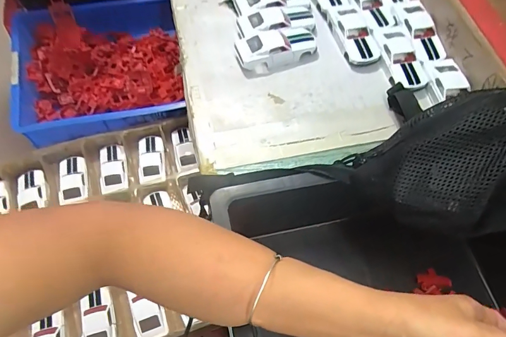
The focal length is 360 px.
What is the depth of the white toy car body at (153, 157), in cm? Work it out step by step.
Endpoints: (149, 136), (153, 182)
True span ≈ 10.0 cm
Apparent span = √((153 − 149)² + (182 − 136)²) = 46 px
Depth = focal length × true span ÷ apparent span = 360 × 10.0 ÷ 46 = 78.3 cm
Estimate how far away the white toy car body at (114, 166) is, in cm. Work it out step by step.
Endpoints: (111, 145), (115, 192)
True span ≈ 10.1 cm
Apparent span = √((115 − 111)² + (192 − 145)²) = 47 px
Depth = focal length × true span ÷ apparent span = 360 × 10.1 ÷ 47 = 77.4 cm
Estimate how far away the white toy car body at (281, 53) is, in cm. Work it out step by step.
Endpoints: (237, 60), (314, 35)
True span ≈ 12.7 cm
Apparent span = √((314 − 237)² + (60 − 35)²) = 81 px
Depth = focal length × true span ÷ apparent span = 360 × 12.7 ÷ 81 = 56.4 cm
